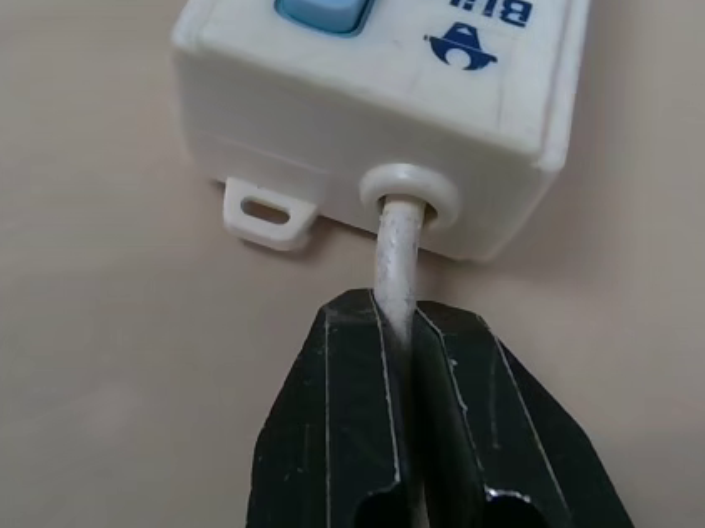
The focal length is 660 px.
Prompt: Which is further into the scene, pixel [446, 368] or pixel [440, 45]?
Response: Pixel [440, 45].

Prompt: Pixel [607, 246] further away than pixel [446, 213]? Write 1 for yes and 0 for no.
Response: 1

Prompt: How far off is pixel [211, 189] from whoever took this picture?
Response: Roughly 12.4 cm.

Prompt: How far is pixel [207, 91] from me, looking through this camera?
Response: Roughly 9.7 cm.

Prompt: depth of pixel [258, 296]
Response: Roughly 11.7 cm.

